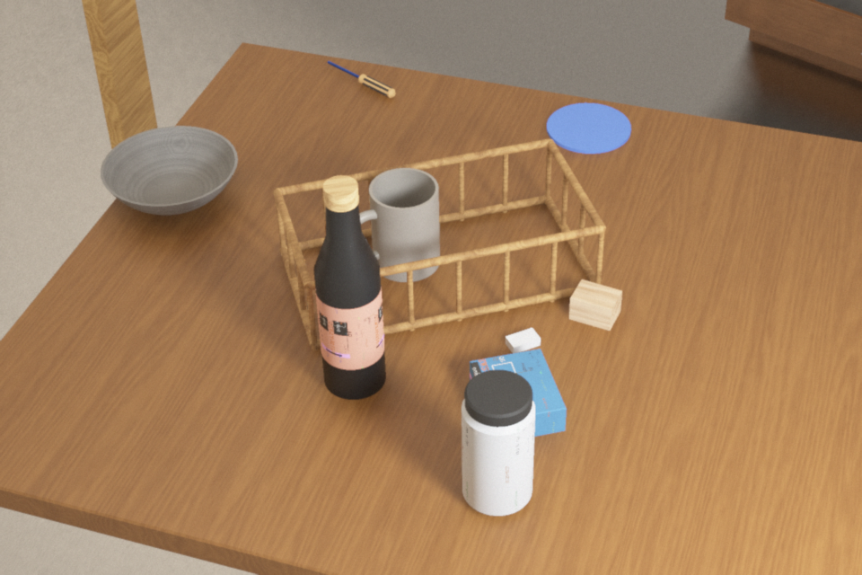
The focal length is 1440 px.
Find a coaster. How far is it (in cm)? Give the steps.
Position in the image: (588, 128)
Opposite edges: (547, 128), (630, 128)
Apparent size = 630 - 547 = 83 px
Actual size: about 9.8 cm
Depth = focal length * actual size / apparent size = 1440 * 9.8 / 83 = 170.0 cm
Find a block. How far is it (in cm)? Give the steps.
Position in the image: (595, 305)
Opposite edges: (570, 297), (619, 311)
Apparent size = sqrt((619 - 570)^2 + (311 - 297)^2) = 51 px
Actual size: about 5.1 cm
Depth = focal length * actual size / apparent size = 1440 * 5.1 / 51 = 144.0 cm
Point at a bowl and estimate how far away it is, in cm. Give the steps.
Position in the image: (169, 169)
Opposite edges: (100, 175), (237, 166)
Apparent size = sqrt((237 - 100)^2 + (175 - 166)^2) = 137 px
Actual size: about 15.0 cm
Depth = focal length * actual size / apparent size = 1440 * 15.0 / 137 = 157.7 cm
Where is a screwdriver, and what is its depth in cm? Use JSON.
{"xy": [370, 83], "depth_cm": 176.4}
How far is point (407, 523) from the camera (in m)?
1.249
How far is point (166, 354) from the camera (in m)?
1.418
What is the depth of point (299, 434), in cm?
133.2
